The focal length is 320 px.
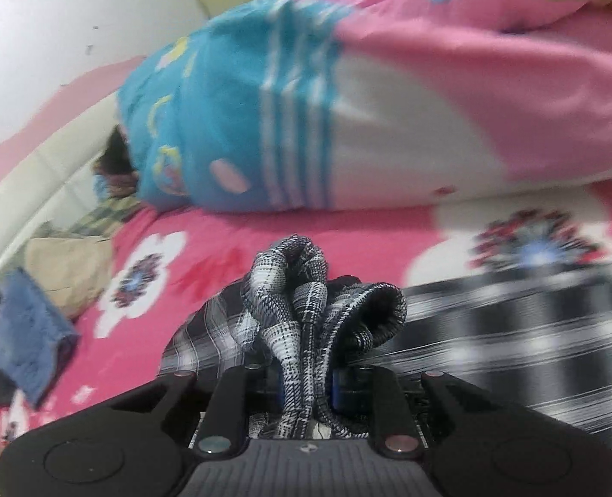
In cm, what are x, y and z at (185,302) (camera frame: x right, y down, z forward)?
(-16.8, 7.3, 41.7)

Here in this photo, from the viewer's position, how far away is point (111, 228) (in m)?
0.823

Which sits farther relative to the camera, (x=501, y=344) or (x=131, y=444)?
(x=501, y=344)

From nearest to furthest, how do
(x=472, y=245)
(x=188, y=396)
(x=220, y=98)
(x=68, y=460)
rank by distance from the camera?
(x=68, y=460) < (x=188, y=396) < (x=472, y=245) < (x=220, y=98)

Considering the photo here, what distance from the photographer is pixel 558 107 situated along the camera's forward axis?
175 mm

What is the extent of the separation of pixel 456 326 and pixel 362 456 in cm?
19.2

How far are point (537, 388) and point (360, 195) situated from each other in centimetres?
25.7

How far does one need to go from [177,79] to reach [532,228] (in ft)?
2.517

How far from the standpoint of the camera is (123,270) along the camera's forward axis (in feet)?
1.974

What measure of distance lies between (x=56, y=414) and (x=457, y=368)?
558 millimetres

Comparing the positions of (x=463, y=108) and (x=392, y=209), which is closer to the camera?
(x=463, y=108)

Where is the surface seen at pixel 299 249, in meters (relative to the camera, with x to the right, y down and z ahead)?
(-0.003, 0.001, 0.133)

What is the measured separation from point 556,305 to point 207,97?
41.8 cm

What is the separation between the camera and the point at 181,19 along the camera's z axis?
4.902ft

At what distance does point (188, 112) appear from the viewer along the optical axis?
404 millimetres

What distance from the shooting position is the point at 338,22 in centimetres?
21.4

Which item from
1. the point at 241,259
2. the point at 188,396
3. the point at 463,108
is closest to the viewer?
the point at 188,396

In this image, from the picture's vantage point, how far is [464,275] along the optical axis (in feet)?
0.850

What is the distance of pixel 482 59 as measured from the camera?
18.2 cm

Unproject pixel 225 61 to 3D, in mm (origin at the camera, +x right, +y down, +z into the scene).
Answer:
(-88, -207, 300)

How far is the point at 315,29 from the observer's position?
0.235 m

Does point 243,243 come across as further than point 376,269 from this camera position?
Yes

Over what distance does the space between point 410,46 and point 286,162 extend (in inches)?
7.12
